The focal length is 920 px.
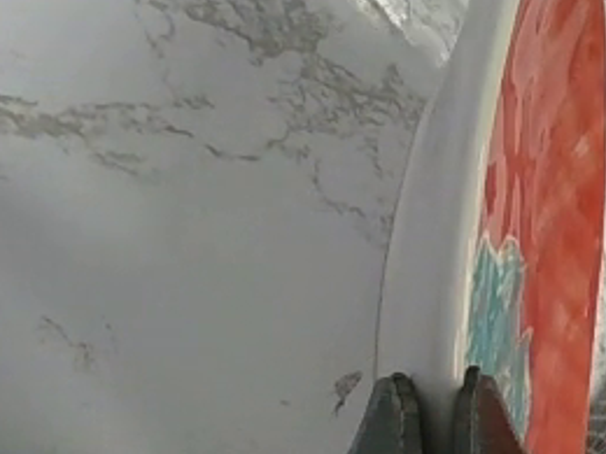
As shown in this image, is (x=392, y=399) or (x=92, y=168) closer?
(x=392, y=399)

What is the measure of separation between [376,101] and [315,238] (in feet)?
0.175

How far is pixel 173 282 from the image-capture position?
10.85 inches

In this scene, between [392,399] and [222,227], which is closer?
[392,399]

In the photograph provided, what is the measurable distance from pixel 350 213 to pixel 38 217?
9.6cm

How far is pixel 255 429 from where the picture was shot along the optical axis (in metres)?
0.280

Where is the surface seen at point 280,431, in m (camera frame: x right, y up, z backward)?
(-0.006, -0.063, -0.283)

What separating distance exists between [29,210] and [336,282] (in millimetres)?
94

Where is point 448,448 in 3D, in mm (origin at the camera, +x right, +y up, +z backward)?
(17, -27, -107)

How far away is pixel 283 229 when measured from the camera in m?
0.293

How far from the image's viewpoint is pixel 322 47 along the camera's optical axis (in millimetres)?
307

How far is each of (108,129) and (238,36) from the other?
0.052 meters

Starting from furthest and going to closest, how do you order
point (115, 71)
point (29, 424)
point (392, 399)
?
point (115, 71), point (29, 424), point (392, 399)

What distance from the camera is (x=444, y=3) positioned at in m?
0.332

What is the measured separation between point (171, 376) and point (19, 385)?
0.041 m

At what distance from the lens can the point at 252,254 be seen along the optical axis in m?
0.287

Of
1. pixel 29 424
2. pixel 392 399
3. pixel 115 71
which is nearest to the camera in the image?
pixel 392 399

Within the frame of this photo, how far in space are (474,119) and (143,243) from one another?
15.4 cm

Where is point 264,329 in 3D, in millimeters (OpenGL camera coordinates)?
(-11, -32, -285)

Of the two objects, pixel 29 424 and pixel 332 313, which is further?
pixel 332 313

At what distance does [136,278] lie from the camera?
0.890ft

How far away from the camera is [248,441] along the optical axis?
278 millimetres

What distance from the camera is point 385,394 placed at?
0.430ft
